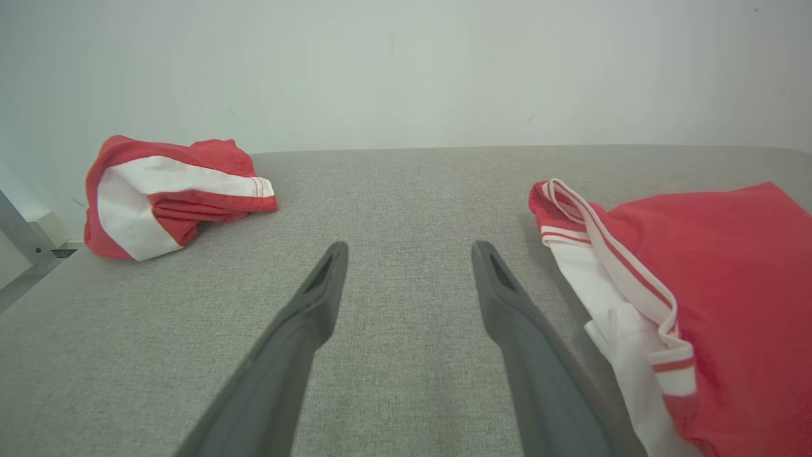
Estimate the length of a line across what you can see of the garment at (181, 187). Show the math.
True size: about 9.4 cm
Opposite edges: (179, 248), (183, 146)
Size in pixels = sqrt((183 - 179)^2 + (248 - 146)^2) = 102 px
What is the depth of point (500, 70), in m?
0.562
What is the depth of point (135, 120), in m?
0.602
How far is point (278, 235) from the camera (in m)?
0.277
